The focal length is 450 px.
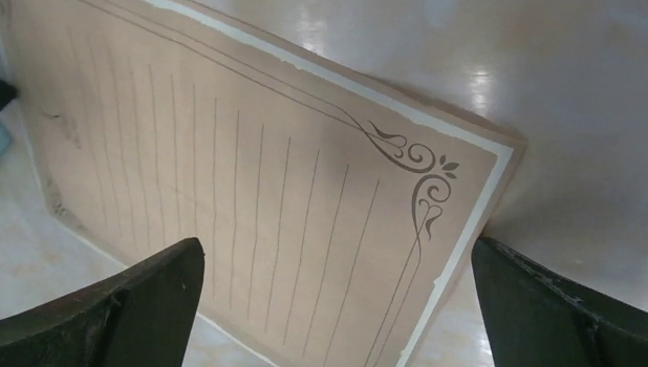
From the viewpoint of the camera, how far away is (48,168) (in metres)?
0.285

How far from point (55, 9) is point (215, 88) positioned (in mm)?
92

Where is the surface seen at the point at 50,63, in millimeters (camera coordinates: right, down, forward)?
(-133, -59, 228)

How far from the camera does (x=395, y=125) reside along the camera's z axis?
0.143 meters

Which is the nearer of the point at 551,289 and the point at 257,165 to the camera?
the point at 551,289

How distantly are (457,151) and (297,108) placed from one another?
5.8 centimetres

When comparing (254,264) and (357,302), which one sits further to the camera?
(254,264)

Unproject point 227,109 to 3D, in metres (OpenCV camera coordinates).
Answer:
(-0.037, -0.029, 0.179)

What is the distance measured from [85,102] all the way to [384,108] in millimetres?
162

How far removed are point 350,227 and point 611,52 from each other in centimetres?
10.4

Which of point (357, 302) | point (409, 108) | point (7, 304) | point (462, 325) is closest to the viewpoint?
point (409, 108)

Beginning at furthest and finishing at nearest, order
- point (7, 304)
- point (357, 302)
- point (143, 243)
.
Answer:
point (7, 304) > point (143, 243) > point (357, 302)

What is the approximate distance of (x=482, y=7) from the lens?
113 mm

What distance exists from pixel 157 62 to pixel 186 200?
0.069 m

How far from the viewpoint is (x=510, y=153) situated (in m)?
0.128

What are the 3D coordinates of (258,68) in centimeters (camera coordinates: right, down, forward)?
(-2.3, -4.0, 16.1)

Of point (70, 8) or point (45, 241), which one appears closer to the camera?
point (70, 8)

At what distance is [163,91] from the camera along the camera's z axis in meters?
0.195

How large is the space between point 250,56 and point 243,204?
6.9 cm

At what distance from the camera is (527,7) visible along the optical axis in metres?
0.108

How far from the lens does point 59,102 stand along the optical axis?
242 millimetres

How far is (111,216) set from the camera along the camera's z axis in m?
0.274

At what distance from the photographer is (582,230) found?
12.7cm
